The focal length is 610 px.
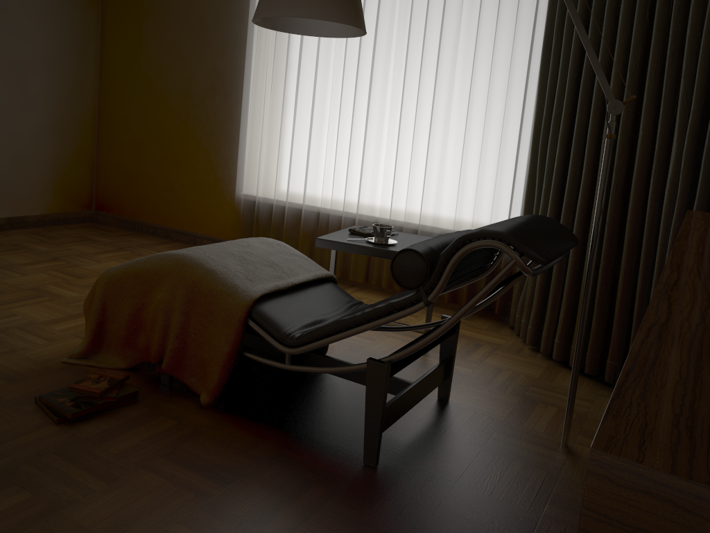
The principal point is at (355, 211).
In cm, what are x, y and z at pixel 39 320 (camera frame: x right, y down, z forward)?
(-150, 52, 290)

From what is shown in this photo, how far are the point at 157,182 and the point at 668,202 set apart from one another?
3.88 meters

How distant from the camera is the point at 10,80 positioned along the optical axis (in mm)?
4657

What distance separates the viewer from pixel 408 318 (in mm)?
3482

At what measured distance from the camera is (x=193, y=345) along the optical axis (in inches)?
88.9

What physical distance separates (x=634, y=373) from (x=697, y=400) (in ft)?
0.14

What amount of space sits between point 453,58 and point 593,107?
1.03m

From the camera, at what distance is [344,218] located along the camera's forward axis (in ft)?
13.2

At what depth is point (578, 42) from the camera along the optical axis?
2945 mm

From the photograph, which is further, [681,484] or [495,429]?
[495,429]

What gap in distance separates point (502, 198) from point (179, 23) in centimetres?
291

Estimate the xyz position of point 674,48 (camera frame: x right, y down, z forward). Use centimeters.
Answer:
(126, -64, 242)

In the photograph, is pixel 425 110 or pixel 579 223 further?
pixel 425 110

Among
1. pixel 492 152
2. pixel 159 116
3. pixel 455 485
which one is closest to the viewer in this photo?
pixel 455 485

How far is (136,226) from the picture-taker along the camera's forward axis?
5191mm

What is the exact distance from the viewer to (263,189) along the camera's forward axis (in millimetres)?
4347

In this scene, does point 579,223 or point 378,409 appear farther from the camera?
point 579,223

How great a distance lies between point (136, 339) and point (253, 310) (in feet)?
1.95

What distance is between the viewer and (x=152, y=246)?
185 inches

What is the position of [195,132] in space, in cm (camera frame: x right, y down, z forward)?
(-124, -62, 479)

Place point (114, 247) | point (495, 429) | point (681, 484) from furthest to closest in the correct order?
point (114, 247) > point (495, 429) > point (681, 484)

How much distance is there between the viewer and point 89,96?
17.2ft

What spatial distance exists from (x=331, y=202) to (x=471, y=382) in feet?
5.94
